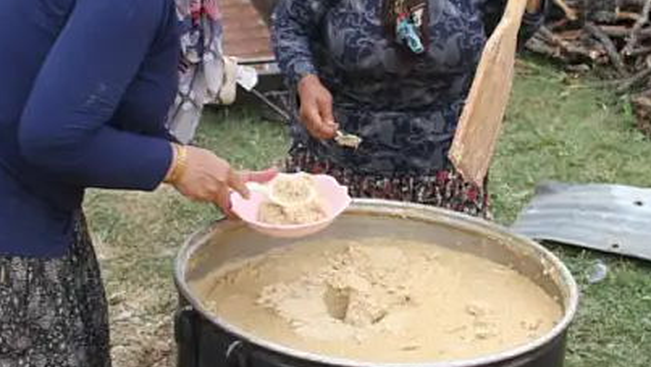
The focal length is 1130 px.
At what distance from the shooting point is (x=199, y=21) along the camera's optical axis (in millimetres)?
2068

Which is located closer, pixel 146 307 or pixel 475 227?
pixel 475 227

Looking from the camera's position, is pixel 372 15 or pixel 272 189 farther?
pixel 372 15

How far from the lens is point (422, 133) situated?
2798mm

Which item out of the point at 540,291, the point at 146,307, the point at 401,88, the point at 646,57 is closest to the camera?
the point at 540,291

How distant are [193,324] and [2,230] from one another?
15.3 inches

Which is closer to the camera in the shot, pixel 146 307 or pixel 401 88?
pixel 401 88

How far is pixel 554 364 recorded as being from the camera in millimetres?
2040

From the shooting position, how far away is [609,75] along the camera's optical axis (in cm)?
658

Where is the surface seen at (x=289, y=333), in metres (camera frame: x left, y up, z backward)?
(0.07, -0.28, -2.13)

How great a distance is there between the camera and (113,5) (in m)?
1.77

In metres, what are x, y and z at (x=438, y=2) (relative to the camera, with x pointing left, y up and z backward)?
(-0.27, 0.43, -2.64)

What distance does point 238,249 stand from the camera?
2413 mm

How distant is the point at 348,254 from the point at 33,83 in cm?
81

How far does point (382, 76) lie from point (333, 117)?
6.6 inches

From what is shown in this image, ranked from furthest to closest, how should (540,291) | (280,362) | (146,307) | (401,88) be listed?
(146,307)
(401,88)
(540,291)
(280,362)

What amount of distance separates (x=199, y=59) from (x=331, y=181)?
38 centimetres

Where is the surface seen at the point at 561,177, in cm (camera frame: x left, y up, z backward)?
(-106, 3, -507)

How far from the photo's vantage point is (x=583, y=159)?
5.27m

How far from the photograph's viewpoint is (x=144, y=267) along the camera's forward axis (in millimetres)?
4278

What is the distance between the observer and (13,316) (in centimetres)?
215

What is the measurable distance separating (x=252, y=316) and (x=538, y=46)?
5171 mm

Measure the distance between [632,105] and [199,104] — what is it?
4.13 m
